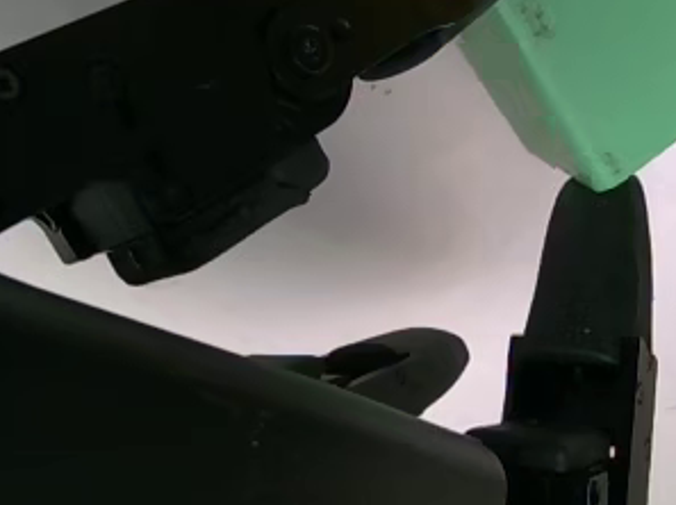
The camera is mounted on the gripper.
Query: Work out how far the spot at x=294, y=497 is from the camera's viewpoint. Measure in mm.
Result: 73
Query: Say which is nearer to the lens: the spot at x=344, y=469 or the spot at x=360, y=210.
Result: spot at x=344, y=469
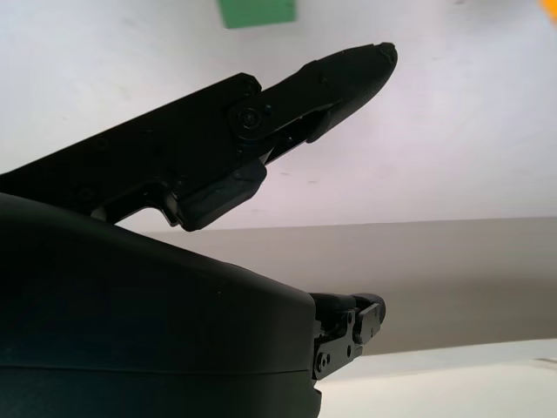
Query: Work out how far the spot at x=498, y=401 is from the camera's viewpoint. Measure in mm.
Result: 643
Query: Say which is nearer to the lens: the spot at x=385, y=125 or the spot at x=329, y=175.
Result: spot at x=385, y=125
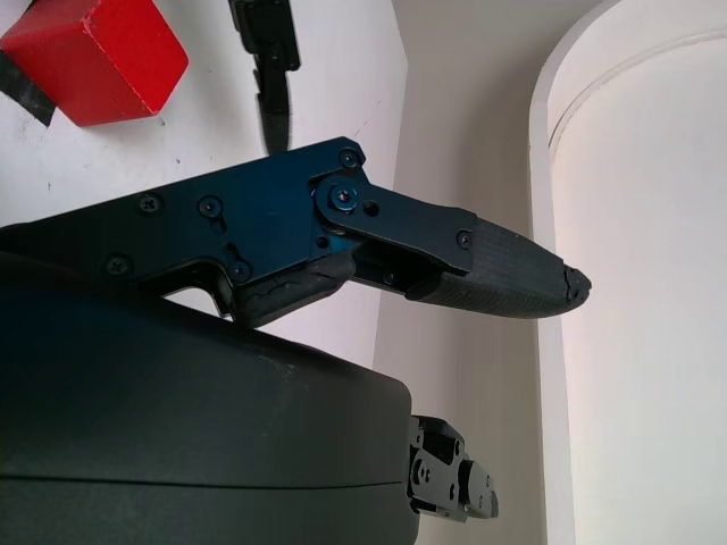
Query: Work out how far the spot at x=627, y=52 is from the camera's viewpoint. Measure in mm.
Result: 832
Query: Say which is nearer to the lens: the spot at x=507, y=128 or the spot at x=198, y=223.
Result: spot at x=198, y=223
